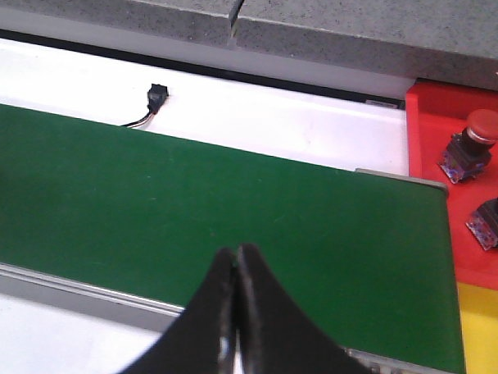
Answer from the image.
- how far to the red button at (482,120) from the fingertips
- The distance from the fingertips to the red button at (482,120) is 36.1 cm.
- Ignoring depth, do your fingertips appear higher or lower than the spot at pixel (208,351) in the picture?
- The fingertips are higher in the picture.
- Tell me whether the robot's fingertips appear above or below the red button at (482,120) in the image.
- In the image, the robot's fingertips are below the red button at (482,120).
